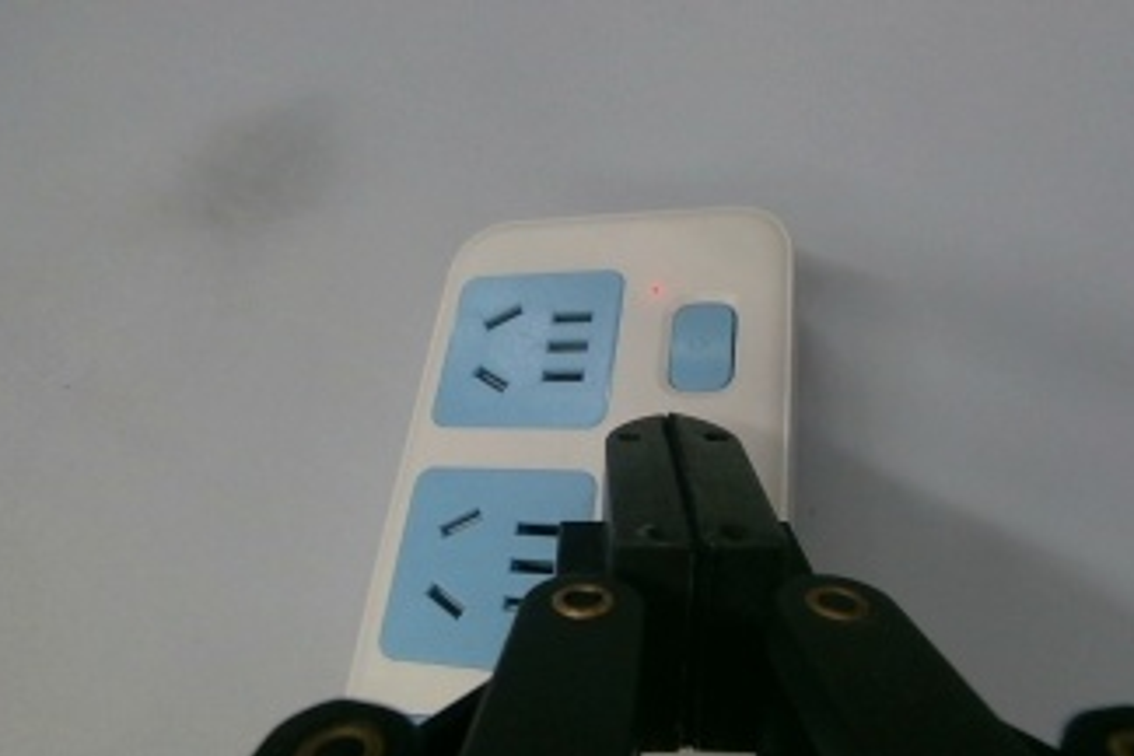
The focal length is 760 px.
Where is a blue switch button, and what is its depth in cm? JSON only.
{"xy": [705, 344], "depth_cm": 13.5}
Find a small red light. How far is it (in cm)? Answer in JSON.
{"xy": [659, 288], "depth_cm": 14.2}
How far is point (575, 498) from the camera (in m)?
0.128
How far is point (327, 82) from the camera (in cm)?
24.5
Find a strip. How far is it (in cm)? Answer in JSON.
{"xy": [526, 351], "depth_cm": 14.4}
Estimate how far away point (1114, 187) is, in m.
0.159
